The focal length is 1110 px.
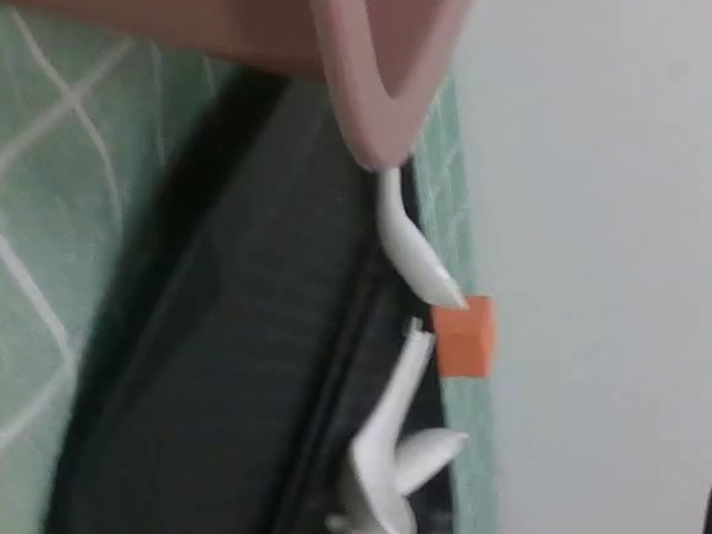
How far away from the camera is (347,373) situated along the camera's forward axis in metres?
0.47

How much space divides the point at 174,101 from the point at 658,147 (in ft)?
1.41

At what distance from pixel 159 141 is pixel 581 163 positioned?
1.427ft

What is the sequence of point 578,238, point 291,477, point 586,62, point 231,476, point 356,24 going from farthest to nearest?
point 578,238, point 586,62, point 291,477, point 231,476, point 356,24

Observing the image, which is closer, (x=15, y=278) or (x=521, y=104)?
(x=15, y=278)

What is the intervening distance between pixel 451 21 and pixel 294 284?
18.0 cm

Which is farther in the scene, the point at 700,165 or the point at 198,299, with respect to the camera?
the point at 700,165

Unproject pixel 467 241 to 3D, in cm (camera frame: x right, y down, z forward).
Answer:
(7.3, -1.7, 73.4)

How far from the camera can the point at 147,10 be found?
0.691 ft

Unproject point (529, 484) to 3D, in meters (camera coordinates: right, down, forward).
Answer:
(0.139, 0.173, 0.884)

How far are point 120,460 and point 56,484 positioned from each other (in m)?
0.03

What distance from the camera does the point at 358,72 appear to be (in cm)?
18.8

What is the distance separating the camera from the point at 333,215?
0.46m

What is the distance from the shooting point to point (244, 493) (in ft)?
1.23

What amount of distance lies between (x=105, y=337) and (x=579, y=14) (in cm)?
43.3

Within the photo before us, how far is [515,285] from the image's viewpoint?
766mm

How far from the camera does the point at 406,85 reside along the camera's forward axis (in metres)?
0.22

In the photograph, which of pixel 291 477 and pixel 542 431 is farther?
pixel 542 431

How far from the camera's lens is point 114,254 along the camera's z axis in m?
0.28

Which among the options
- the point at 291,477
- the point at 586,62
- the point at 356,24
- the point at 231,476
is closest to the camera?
the point at 356,24

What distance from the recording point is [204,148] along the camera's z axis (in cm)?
33.3

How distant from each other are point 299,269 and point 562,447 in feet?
1.60

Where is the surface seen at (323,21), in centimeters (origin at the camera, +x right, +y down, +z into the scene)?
(-0.5, -3.9, 18.0)
